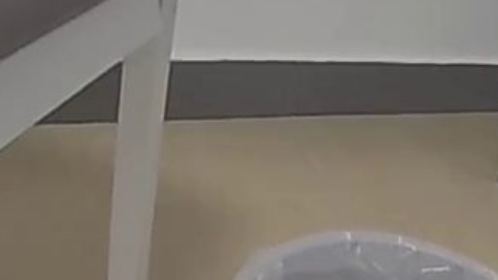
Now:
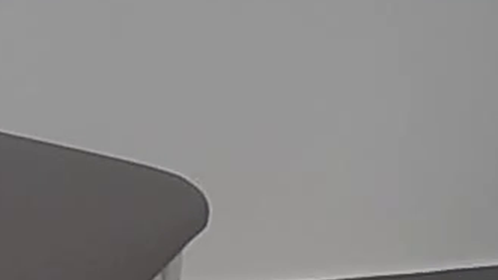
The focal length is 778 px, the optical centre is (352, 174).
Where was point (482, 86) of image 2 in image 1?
out of view
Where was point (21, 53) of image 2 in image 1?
out of view
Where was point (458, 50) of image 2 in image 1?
out of view
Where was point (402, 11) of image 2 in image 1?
out of view
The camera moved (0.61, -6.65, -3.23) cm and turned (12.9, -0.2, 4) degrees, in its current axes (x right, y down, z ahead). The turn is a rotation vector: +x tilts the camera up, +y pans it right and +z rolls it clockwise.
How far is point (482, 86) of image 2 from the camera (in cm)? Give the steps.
Match in image 1: out of view, so can't triangulate
Depth ≈ 118.2 cm
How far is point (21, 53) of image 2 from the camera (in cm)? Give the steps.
Match in image 1: out of view, so can't triangulate
Depth ≈ 86.5 cm
